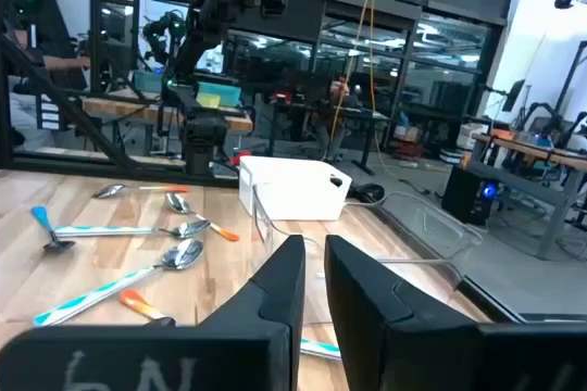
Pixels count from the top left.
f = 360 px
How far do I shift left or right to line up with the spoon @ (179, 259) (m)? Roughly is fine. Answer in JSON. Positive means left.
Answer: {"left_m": 0.14}
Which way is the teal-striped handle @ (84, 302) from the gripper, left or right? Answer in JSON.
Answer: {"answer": "left"}
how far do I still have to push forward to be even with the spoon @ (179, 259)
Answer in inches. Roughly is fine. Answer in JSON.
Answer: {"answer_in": 10}
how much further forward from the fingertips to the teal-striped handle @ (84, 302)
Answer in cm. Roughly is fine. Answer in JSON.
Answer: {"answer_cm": 17}
